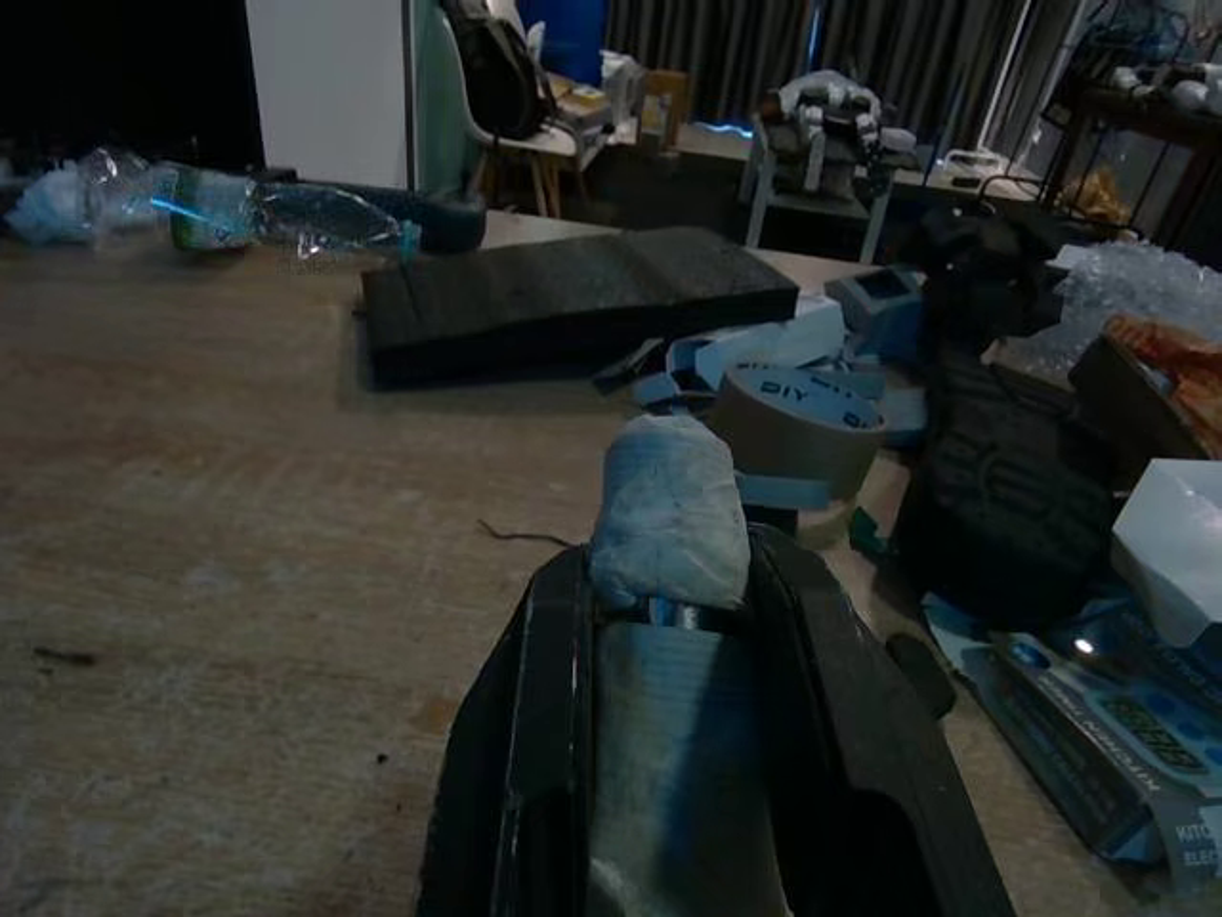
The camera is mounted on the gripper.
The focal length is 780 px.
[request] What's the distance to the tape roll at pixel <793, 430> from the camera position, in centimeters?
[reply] Approx. 30.5 centimeters.
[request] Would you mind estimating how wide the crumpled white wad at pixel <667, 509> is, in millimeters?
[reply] Approx. 19 millimeters.
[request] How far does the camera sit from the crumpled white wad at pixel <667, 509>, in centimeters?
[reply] Approx. 9.7 centimeters.
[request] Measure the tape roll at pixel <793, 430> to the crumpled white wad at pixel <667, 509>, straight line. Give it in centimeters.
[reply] Approx. 21.8 centimeters.
